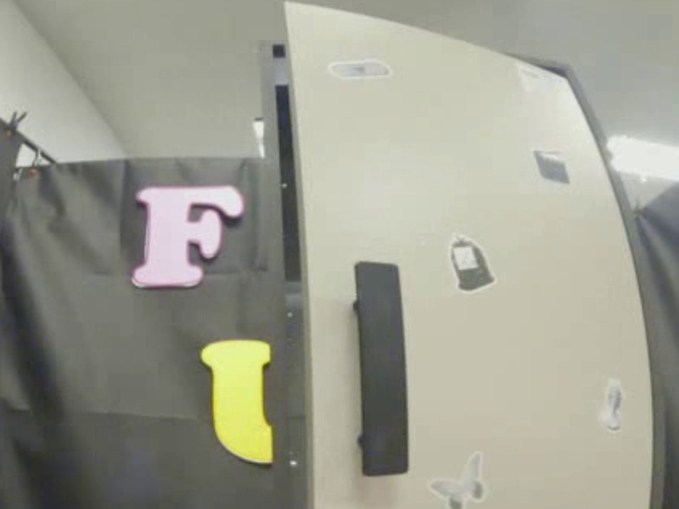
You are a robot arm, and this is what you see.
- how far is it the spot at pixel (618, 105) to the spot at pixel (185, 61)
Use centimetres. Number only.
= 253.0
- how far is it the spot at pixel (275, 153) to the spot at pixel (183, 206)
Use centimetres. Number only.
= 95.1
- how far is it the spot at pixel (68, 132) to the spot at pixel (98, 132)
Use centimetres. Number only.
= 44.9
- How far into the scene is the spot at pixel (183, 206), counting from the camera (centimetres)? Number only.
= 139.7
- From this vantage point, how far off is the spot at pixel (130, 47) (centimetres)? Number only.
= 249.1
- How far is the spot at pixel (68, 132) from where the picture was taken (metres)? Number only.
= 2.417
